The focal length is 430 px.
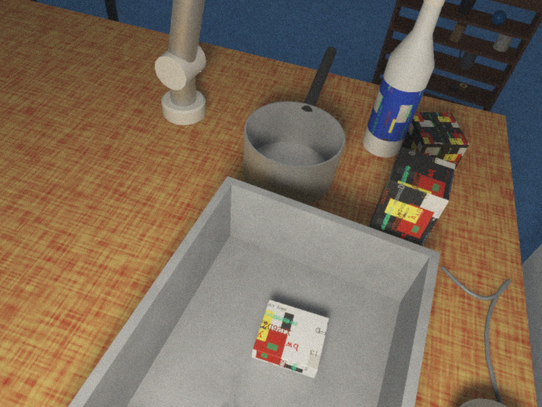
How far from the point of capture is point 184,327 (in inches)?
22.68

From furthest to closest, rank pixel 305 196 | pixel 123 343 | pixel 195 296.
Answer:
1. pixel 305 196
2. pixel 195 296
3. pixel 123 343

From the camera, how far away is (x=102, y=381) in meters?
0.42

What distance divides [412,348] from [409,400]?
55 millimetres

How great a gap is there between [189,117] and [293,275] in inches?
15.28

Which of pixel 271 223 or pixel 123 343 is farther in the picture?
pixel 271 223

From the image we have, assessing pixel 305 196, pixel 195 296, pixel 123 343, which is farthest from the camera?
pixel 305 196

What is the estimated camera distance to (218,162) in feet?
2.60

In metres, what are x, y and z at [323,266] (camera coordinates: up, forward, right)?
(-0.095, 0.645, 0.079)

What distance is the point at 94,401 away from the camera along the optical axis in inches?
16.37

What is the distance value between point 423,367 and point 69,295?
19.29 inches

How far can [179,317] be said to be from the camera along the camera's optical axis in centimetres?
58.0

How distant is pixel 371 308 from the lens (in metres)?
0.62

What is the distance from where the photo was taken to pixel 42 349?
0.54m

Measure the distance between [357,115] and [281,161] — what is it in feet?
0.77

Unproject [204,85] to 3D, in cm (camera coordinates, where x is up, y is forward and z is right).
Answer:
(26.1, 95.0, -14.7)

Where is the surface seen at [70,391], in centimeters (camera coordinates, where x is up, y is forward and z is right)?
(-22.4, 51.4, -24.0)

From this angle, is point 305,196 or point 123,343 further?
point 305,196

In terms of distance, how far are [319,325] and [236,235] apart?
0.640 ft

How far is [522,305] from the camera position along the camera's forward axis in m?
0.65

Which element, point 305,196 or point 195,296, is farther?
point 305,196

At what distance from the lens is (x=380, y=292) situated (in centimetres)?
63.6

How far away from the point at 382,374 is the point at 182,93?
59.0cm
